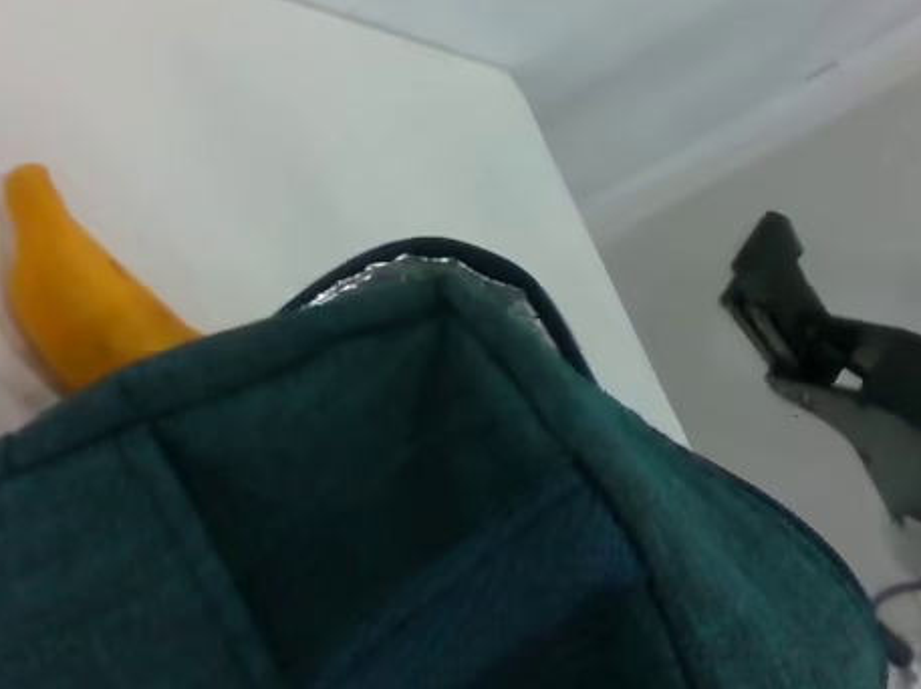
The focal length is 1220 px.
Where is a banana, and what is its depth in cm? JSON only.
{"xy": [79, 307], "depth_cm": 36.8}
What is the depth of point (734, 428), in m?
1.70
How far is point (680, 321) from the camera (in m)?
1.73
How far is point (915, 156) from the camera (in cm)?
158.6
